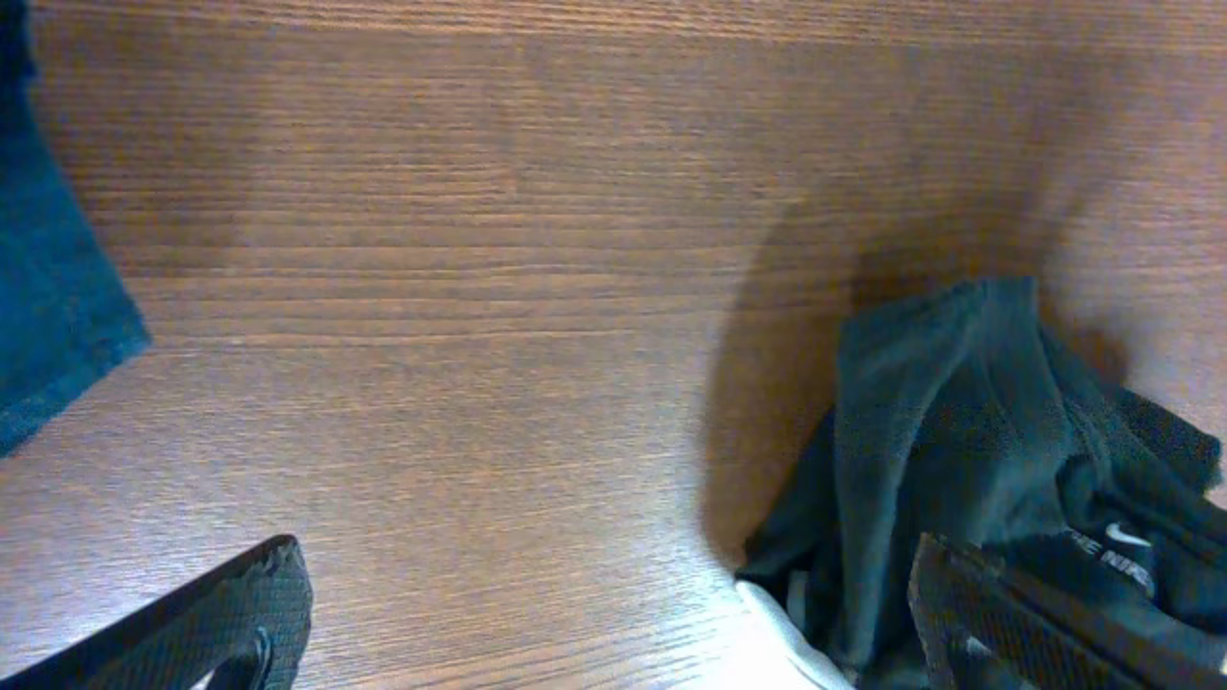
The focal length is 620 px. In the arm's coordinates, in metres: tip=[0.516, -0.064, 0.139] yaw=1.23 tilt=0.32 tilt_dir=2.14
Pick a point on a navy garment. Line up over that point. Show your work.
Navy garment: at (69, 319)
Where the gripper would land: (536, 357)
Offset right in the image ~ -0.123 m
Offset up in the image ~ 0.025 m
Image right, in the arm's axes = (cos(yaw), sin(yaw)) = (cos(1.23), sin(1.23)) = (0.334, 0.942)
Image up, in the arm's axes = (-sin(yaw), cos(yaw)) = (-0.942, 0.334)
Move = offset right * image right + offset up * image up = -0.123 * (0.334, 0.942) + 0.025 * (-0.942, 0.334) = (-0.065, -0.108) m
New position = tip + move = (0.516, -0.064) + (-0.065, -0.108) = (0.451, -0.172) m
Length of the move = sqrt((-0.065)**2 + (-0.108)**2) = 0.126 m
Lined up to begin with (within 0.02 m)? 0.126 >= 0.02, so no
